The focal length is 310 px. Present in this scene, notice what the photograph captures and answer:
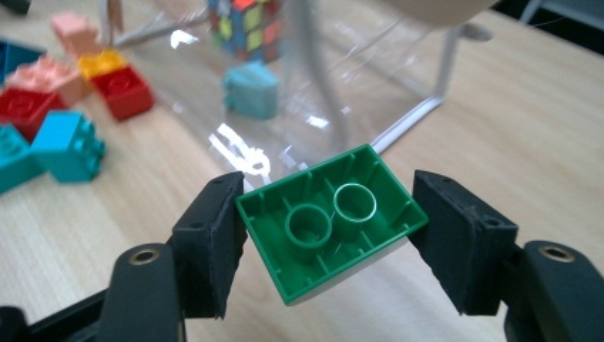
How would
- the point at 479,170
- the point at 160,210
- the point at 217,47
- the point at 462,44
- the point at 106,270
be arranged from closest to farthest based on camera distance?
the point at 106,270 → the point at 160,210 → the point at 479,170 → the point at 217,47 → the point at 462,44

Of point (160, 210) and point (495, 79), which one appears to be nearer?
point (160, 210)

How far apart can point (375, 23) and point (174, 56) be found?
0.767 ft

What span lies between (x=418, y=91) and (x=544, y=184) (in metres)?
0.128

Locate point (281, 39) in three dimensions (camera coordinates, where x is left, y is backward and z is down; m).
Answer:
(0.019, -0.288, -0.123)

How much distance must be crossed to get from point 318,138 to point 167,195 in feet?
0.376

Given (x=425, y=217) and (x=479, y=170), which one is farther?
(x=479, y=170)

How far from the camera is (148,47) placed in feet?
0.959

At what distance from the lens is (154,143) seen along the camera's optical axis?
22.1 cm

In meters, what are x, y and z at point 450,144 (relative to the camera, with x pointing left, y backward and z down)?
(-0.121, -0.251, -0.021)

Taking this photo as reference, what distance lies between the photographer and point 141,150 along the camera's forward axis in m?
0.216

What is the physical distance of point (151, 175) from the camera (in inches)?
8.01

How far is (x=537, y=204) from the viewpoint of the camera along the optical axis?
0.221m

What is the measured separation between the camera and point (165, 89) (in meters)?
0.258

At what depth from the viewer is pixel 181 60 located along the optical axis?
285mm

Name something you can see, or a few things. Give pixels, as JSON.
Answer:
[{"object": "green brick", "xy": [331, 218]}]

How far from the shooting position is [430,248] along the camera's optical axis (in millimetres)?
85

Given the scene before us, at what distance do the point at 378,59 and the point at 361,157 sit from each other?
0.872ft
